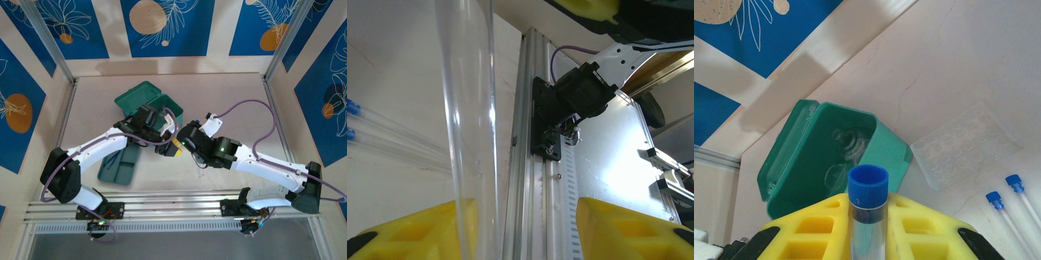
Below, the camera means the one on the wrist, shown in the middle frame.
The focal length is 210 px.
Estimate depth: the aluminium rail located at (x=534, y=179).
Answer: 36.3 centimetres.
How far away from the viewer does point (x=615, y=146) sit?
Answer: 59.8 centimetres.
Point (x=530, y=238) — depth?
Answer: 30.7 centimetres.
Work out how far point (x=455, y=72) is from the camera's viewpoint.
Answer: 35.6 centimetres.
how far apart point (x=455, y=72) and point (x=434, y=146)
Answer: 13.9 centimetres.
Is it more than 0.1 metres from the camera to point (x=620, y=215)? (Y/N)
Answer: N.
